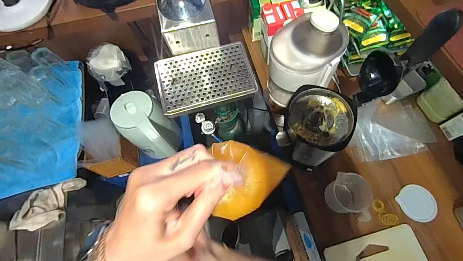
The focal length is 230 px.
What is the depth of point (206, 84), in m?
0.578
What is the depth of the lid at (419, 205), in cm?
65.5
